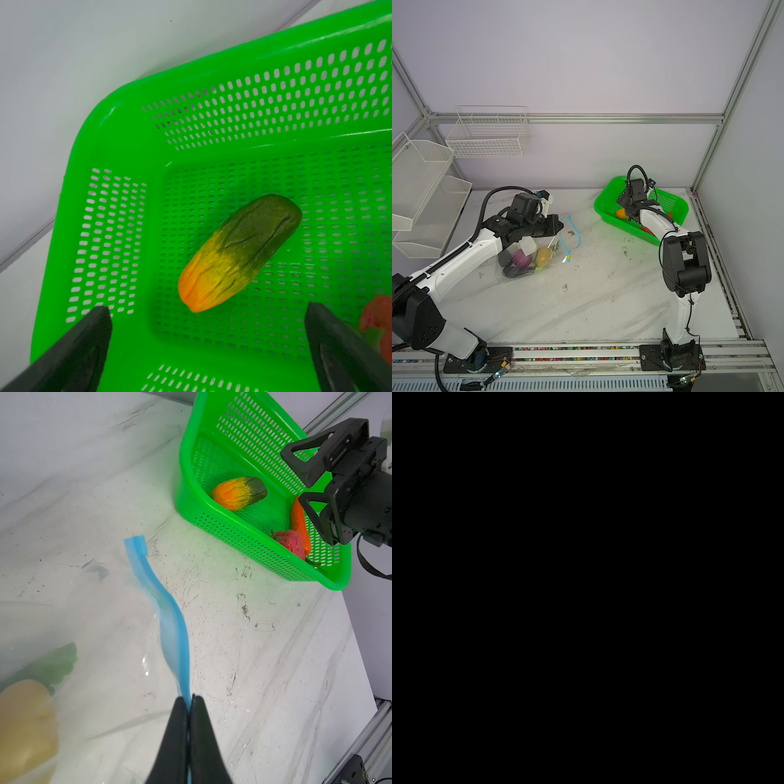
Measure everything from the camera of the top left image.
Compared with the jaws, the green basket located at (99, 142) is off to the left.
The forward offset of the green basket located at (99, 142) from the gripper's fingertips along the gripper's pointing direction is 148 millimetres.
